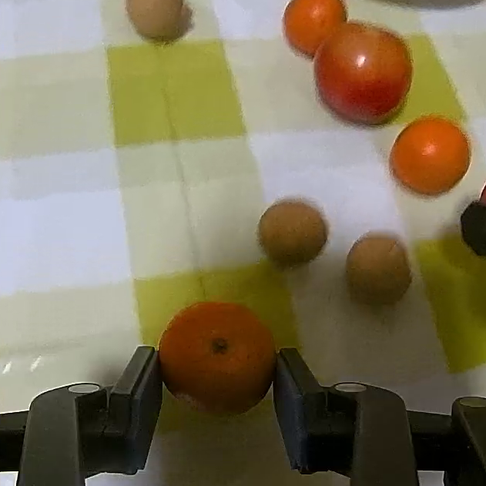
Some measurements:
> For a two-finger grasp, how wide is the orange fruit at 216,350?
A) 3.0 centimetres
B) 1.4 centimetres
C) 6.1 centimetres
A
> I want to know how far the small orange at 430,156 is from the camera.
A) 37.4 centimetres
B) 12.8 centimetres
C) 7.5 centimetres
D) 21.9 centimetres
D
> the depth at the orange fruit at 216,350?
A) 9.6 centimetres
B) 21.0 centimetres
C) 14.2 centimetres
C
